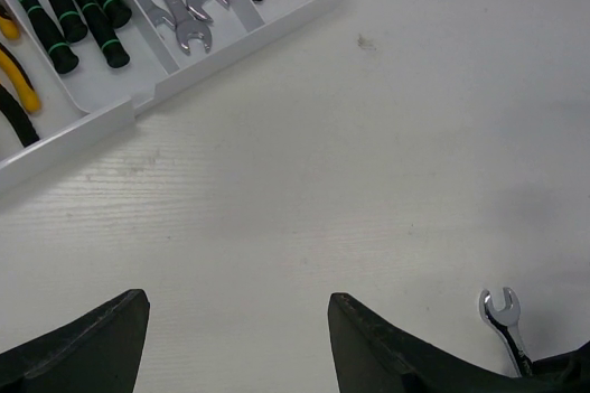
Should a rope on the white tray at (77, 104) be pulled rightwards to centre it in the frame? -> yes
Suppose a grasp at the current spot misses the silver wrench at (155, 13). Seen from the camera, which side of the empty grasp is the silver wrench at (155, 13) on, right or left? -> left
